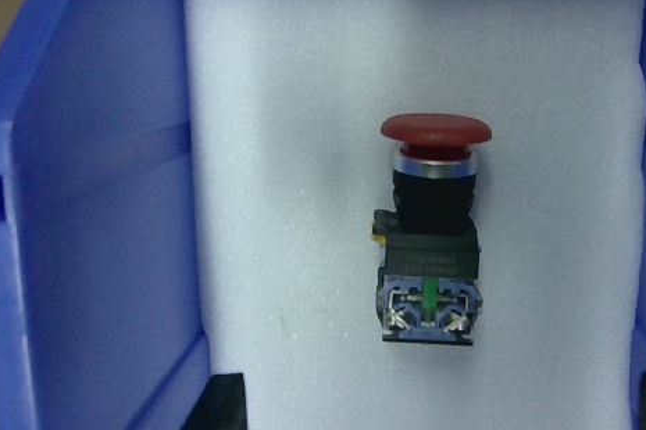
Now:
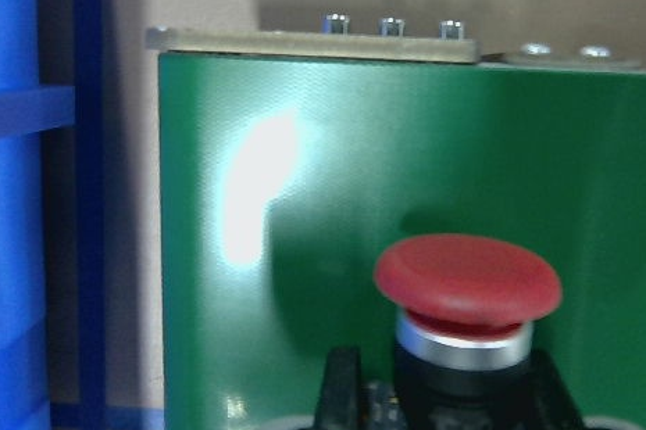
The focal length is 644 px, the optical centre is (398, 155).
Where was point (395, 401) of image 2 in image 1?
moved
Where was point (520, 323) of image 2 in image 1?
moved
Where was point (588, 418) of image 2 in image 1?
on the gripper
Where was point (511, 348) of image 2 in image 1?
moved
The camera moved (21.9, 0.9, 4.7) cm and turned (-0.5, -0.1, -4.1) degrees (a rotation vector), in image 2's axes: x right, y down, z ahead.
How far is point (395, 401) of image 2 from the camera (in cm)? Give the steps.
Match in image 1: it moved, so can't triangulate
Depth by eye ≈ 14.0 cm
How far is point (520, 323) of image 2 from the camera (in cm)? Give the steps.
Match in image 1: it moved, so can't triangulate
Depth by eye ≈ 13.3 cm
